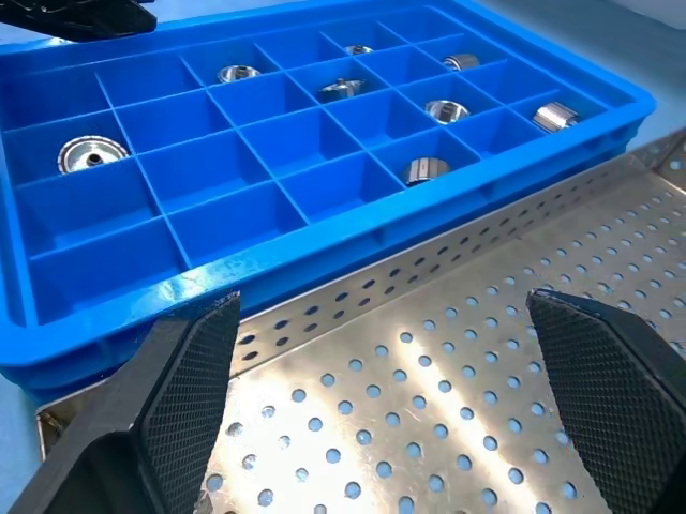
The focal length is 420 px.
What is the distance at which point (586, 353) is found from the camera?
0.258 feet

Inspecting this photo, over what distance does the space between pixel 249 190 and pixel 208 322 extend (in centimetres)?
14.6

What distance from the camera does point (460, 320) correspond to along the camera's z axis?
0.740 feet

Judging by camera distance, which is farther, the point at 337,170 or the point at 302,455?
the point at 337,170

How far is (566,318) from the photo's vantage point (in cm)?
8.6

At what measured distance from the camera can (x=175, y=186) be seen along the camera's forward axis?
0.248m

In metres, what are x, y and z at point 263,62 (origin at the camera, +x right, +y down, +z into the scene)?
(-0.054, -0.145, 0.321)

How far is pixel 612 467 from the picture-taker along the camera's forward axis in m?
0.071

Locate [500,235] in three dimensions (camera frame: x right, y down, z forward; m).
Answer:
(0.098, -0.011, 0.250)

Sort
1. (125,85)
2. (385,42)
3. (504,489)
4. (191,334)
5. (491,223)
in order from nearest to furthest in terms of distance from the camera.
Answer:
(191,334) < (504,489) < (491,223) < (125,85) < (385,42)

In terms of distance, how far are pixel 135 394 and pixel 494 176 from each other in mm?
202

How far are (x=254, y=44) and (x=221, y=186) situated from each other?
0.136 meters

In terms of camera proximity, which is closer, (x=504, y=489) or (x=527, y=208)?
(x=504, y=489)

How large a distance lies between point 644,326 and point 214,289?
0.129 meters

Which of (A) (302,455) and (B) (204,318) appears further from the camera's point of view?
(A) (302,455)

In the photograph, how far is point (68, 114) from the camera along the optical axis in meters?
0.284

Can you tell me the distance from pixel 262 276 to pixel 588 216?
0.768ft

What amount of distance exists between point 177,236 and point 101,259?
0.037m

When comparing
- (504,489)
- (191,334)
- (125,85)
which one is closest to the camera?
(191,334)

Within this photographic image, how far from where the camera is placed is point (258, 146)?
0.867 feet

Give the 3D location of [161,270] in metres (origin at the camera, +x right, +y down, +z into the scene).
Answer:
(-0.087, 0.009, 0.213)

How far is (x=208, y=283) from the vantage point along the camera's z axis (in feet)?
0.515

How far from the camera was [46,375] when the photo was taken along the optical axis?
0.142 metres
